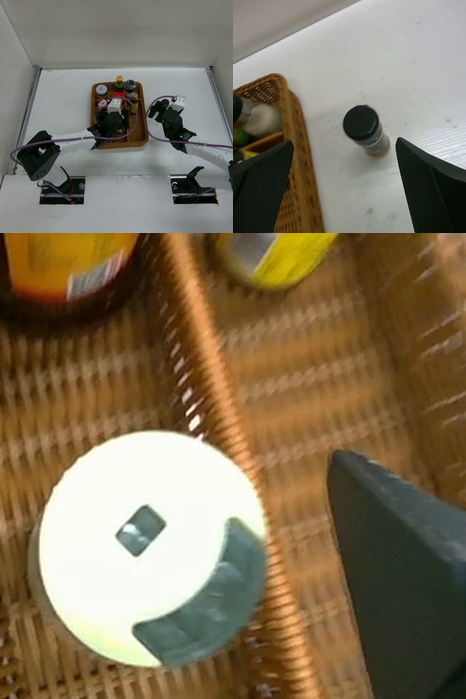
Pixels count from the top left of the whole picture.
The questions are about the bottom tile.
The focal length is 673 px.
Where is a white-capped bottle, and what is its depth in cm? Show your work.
Location: (148, 553)
Opposite edges: (147, 431), (147, 667)
Span in the image = 667 - 431 = 236 px
Physical span ≈ 4.7 cm
Depth = focal length × physical span / span in the image = 673 × 4.7 / 236 = 13.4 cm
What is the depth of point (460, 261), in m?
0.235
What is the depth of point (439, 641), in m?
0.088
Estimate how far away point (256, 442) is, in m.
0.260
